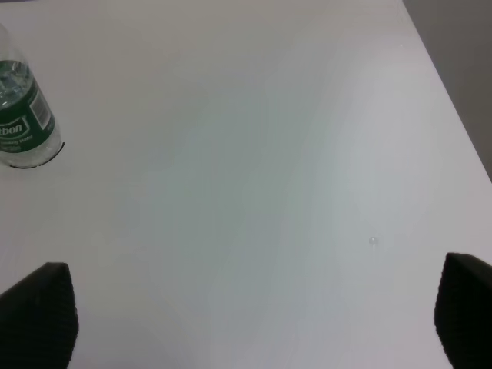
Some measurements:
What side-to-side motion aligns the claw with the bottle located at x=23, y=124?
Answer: 18.8 cm to the left, approximately.
